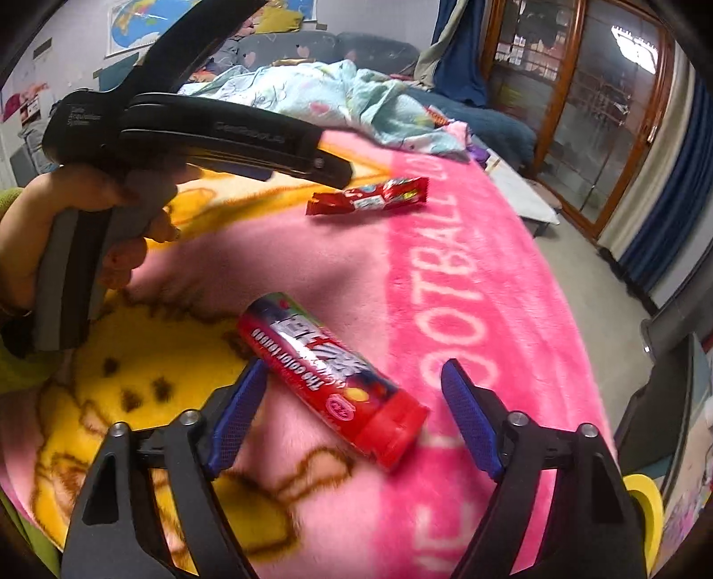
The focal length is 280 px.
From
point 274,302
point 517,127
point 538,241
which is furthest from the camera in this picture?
point 517,127

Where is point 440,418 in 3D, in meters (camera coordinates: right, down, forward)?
(0.042, 0.062, 0.119)

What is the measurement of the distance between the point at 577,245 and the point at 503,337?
1.848 metres

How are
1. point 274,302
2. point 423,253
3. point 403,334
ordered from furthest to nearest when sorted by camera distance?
point 423,253
point 403,334
point 274,302

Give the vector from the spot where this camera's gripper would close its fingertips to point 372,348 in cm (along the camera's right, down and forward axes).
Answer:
(0.8, -0.7, 1.3)

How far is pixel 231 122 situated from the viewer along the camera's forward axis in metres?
0.078

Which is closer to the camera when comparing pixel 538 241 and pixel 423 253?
pixel 423 253

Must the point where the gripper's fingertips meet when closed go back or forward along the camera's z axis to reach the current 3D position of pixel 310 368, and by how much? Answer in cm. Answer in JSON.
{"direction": "back", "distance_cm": 2.7}

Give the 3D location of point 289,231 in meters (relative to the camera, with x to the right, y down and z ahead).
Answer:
(-0.048, -0.045, 0.196)

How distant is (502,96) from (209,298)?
2789 millimetres

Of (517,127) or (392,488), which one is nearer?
(392,488)

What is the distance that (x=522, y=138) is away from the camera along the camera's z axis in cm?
144.4

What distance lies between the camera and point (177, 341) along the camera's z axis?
12.8 cm

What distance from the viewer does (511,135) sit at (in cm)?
138.6

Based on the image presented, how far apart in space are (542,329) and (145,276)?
0.287m

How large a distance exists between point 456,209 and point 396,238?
0.291 feet

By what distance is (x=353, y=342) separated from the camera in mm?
143

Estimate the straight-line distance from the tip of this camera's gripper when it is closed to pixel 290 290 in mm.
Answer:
63

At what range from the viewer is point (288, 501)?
0.087m

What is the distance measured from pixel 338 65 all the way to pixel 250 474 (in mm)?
624

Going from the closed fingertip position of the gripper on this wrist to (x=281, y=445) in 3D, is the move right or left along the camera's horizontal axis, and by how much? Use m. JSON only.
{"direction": "left", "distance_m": 0.033}

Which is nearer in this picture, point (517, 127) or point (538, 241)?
point (538, 241)

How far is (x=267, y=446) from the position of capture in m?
0.102

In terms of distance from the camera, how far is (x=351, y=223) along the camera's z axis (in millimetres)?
210

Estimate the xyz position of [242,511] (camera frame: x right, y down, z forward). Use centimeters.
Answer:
(-4.7, 9.2, 8.0)

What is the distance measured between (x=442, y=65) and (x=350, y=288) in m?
2.481

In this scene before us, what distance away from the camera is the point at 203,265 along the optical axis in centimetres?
16.5
